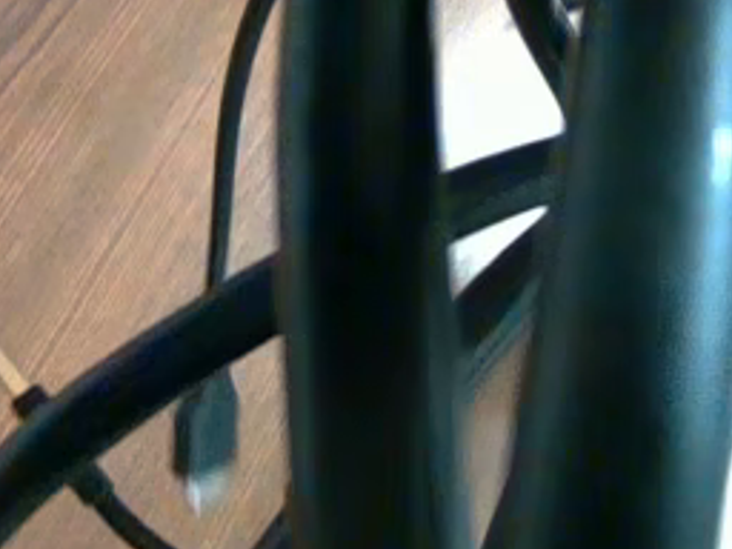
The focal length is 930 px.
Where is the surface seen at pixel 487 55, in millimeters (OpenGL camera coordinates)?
(68, 120, -503)

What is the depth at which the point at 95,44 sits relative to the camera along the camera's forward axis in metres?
0.443

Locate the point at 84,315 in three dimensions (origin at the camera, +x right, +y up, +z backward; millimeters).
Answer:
(-120, -17, -420)

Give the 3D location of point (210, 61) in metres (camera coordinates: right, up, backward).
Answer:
(-0.074, 0.103, -0.457)

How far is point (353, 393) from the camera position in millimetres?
61

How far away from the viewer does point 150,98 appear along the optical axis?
0.445 meters

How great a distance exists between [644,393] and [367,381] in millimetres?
18

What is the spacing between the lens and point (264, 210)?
1.484 feet

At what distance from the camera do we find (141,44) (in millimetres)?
449

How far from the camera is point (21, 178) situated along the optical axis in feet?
1.388

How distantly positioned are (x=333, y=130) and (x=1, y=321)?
1.251ft

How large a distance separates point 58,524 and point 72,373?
0.062m

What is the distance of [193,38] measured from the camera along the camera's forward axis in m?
0.457

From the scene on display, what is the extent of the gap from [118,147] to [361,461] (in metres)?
0.398

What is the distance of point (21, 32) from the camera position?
17.11 inches

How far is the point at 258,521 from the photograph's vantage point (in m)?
0.423
